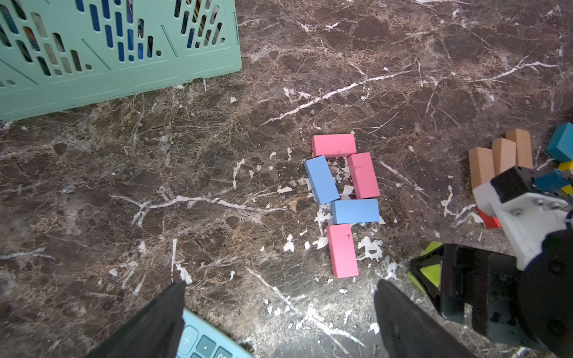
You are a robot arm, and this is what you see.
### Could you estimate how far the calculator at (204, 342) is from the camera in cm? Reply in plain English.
It's 22.2 centimeters away.

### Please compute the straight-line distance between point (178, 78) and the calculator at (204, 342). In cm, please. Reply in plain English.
roughly 32.0 centimeters

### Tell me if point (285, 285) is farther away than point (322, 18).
No.

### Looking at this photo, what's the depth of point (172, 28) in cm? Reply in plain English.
It's about 22.6 centimeters away.

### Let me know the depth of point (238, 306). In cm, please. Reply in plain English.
24.5 centimeters.

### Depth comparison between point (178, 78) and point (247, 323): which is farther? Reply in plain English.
It's point (178, 78).

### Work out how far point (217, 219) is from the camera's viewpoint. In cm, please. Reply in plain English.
26.5 centimeters or so.

